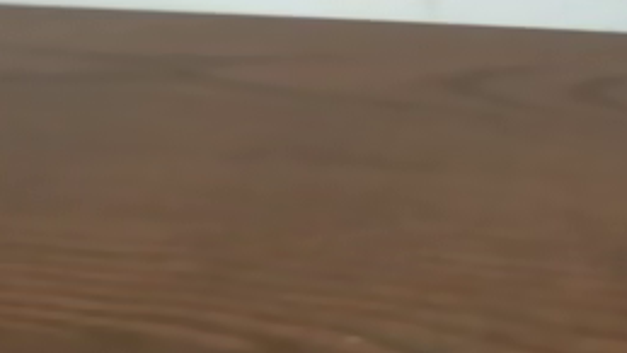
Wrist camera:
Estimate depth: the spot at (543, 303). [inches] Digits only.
13.5
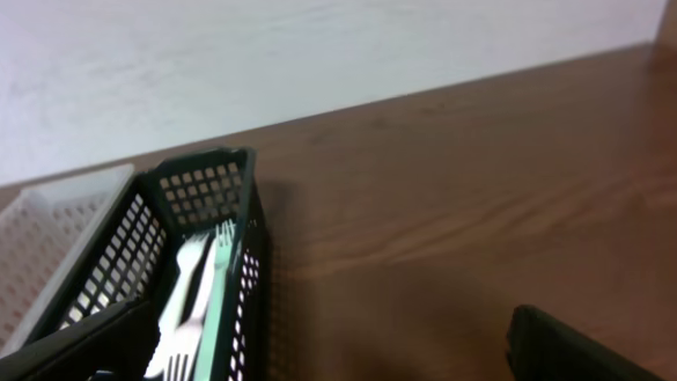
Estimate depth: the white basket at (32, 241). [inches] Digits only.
13.7
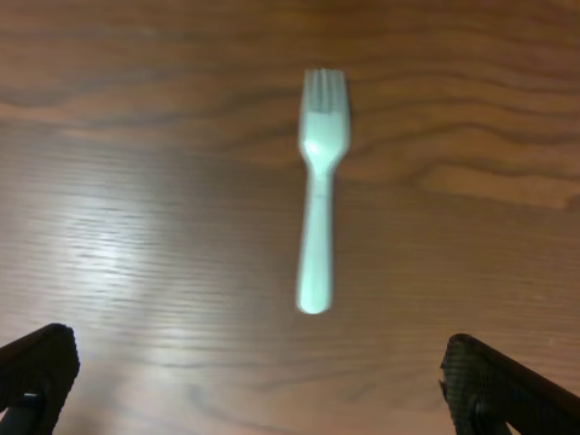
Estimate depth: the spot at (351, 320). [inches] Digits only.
11.3
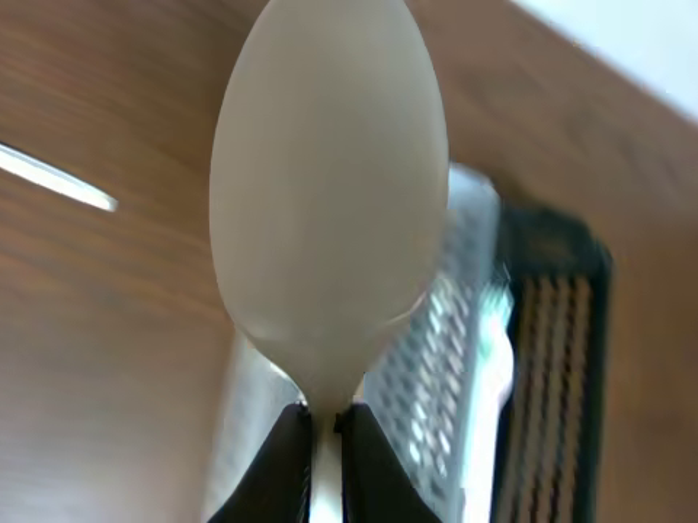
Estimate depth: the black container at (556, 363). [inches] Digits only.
14.3
